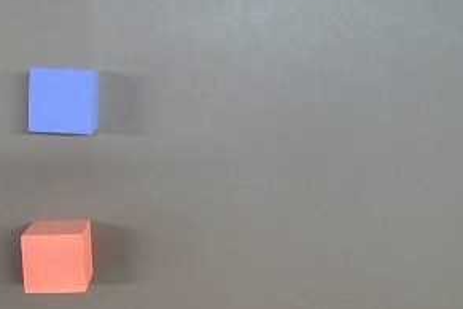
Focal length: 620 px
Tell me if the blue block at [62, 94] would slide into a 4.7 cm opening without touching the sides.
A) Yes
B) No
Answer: B)
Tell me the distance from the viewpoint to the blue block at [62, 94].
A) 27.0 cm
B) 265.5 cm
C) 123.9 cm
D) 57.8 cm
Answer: D)
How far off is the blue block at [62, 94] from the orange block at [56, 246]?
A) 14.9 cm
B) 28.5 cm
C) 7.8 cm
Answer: A)
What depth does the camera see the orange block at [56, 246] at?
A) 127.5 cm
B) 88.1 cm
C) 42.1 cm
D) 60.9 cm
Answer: D)
